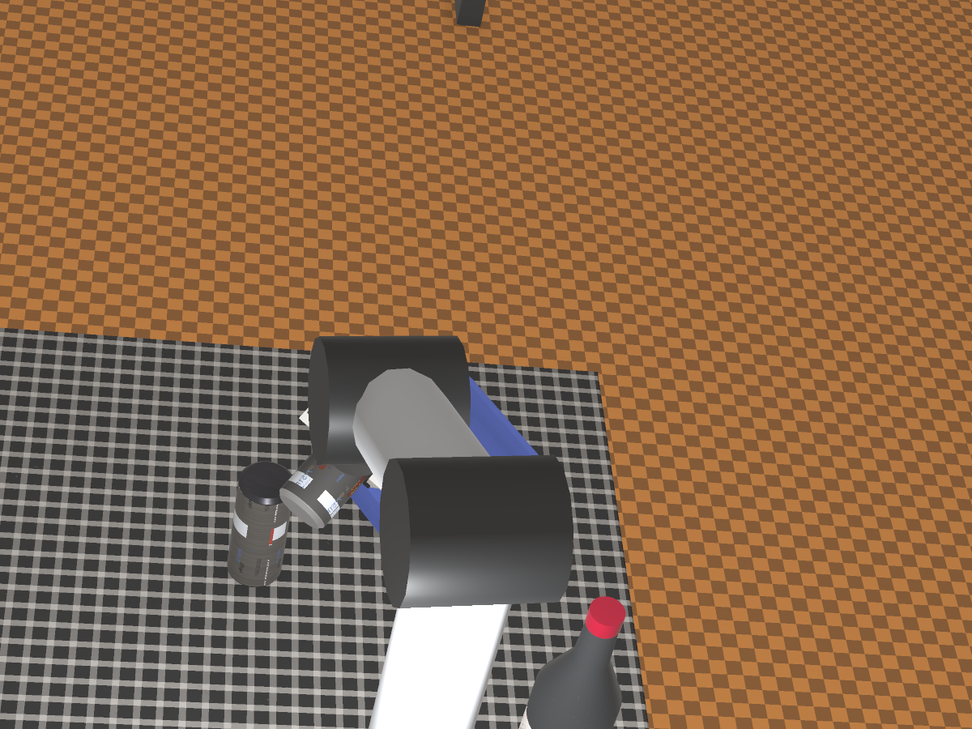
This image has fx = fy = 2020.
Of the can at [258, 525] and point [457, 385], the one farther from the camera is the can at [258, 525].
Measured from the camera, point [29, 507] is 1.99m away.
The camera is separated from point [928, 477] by 3.54m.
